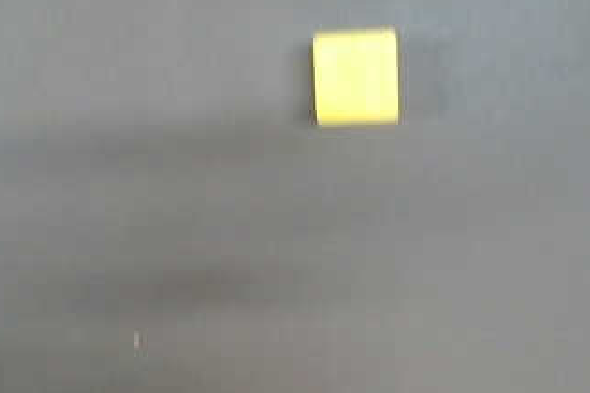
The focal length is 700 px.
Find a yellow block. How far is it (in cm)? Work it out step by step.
Pixel: (355, 60)
Opposite edges: (354, 32), (358, 124)
Apparent size = sqrt((358 - 354)**2 + (124 - 32)**2) = 92 px
Real size ~ 5.3 cm
Depth = focal length * real size / apparent size = 700 * 5.3 / 92 = 40.3 cm
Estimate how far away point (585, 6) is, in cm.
43.7
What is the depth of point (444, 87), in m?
0.454
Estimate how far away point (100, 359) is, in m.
0.513
